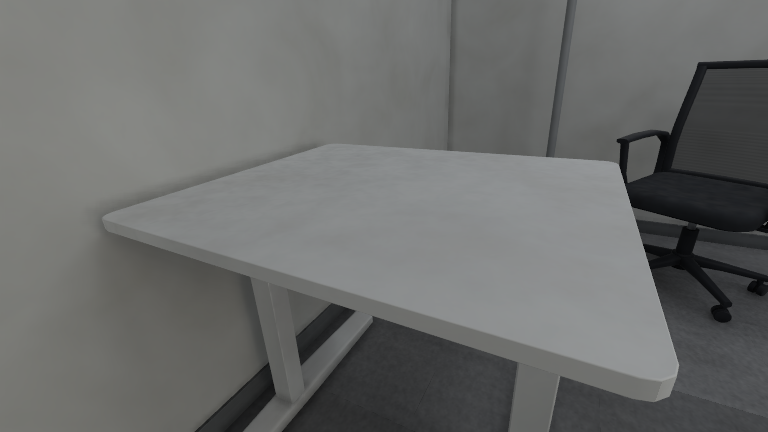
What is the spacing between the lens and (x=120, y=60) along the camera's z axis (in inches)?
27.04

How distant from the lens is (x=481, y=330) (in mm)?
332

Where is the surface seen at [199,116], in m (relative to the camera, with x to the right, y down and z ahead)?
(-0.449, -0.242, 0.847)

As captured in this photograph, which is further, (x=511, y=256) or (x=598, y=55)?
(x=598, y=55)

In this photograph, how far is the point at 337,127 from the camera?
134.1 centimetres

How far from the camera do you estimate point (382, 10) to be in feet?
4.922

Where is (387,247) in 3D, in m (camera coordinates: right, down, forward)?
(0.005, 0.045, 0.495)

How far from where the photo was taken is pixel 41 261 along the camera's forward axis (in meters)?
0.626

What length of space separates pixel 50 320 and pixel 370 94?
1261 millimetres

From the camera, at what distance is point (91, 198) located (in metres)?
0.678

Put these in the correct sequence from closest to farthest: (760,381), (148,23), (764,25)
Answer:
(148,23)
(760,381)
(764,25)

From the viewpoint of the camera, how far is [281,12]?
102.0cm

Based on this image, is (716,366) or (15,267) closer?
(15,267)

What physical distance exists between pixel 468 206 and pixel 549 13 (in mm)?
1929

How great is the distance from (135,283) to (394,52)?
55.35 inches

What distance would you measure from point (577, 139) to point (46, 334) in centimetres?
244.3

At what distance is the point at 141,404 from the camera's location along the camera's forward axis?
82.5 cm

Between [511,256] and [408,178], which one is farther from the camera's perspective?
[408,178]

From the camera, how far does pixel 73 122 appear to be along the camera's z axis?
0.637 meters

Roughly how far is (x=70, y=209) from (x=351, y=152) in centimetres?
68.4

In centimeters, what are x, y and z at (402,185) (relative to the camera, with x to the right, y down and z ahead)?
(4.0, -6.7, 76.0)

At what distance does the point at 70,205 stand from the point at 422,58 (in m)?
1.737

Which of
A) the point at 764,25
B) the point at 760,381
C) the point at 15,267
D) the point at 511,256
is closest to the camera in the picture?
the point at 511,256
